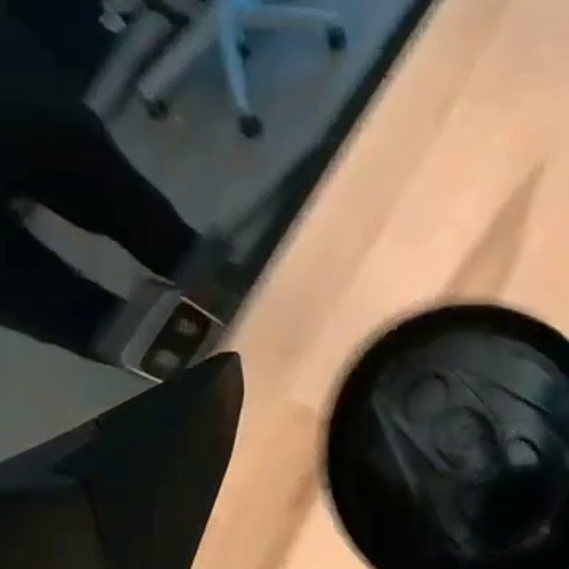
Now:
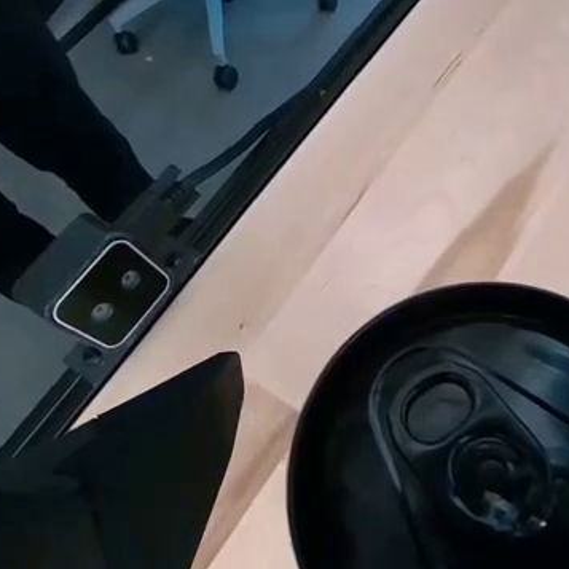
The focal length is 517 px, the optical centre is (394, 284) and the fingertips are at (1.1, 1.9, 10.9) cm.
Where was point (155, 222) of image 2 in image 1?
[204, 274]
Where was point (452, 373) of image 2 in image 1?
[441, 372]
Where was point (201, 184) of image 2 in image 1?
[239, 235]
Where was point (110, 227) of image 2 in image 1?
[170, 284]
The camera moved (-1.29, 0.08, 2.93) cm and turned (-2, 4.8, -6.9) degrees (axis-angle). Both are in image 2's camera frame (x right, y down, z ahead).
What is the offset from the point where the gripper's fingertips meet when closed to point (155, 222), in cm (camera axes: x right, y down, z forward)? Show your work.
Match in image 1: (204, 274)
Lens distortion: small
Without the rotation = (204, 274) rotated by (2, -4.8, 6.9) degrees = (157, 229)
Disparity in y = 229 - 222 = 7 px, too small to triangulate
Depth ≈ 23.8 cm
Right of the camera = (x - centre x) × depth / focal length = (155 - 394) × 23.8 / 517 = -11.0 cm
Down from the camera = (y - centre y) × depth / focal length = (222 - 284) × 23.8 / 517 = -2.9 cm
From the fingertips = (right, down, depth) - fingertips = (-11.0, -2.9, 23.8) - (1.1, 1.9, 10.9) = (-12.1, -4.8, 12.9) cm
Between the fingers? no
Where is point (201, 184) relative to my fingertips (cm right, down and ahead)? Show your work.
Match in image 1: (239, 235)
Lens distortion: small, but the parallax is too slight for a reliable depth
Depth ≈ 27.2 cm
Right of the camera = (x - centre x) × depth / focal length = (201 - 394) × 27.2 / 517 = -10.2 cm
Down from the camera = (y - centre y) × depth / focal length = (184 - 284) × 27.2 / 517 = -5.3 cm
From the fingertips = (right, down, depth) - fingertips = (-10.2, -5.3, 27.2) - (1.1, 1.9, 10.9) = (-11.3, -7.2, 16.3) cm
Between the fingers? no
